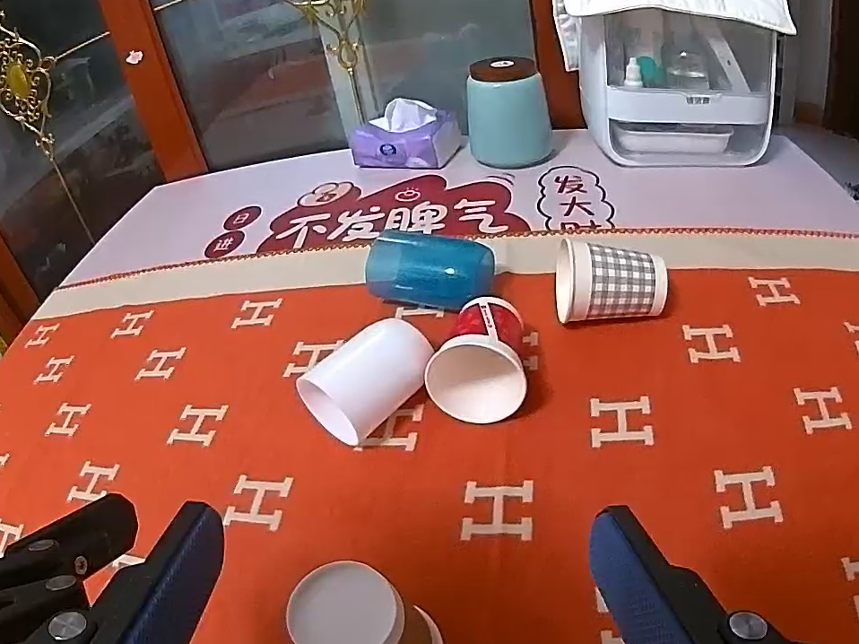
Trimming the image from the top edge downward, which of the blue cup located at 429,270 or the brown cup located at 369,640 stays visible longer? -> the brown cup
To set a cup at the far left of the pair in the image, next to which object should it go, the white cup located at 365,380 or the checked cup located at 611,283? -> the white cup
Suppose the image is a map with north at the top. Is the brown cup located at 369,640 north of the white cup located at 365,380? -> no
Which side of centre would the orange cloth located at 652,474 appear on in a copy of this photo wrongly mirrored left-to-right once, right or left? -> left
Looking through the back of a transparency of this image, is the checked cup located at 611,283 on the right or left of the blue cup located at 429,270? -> left
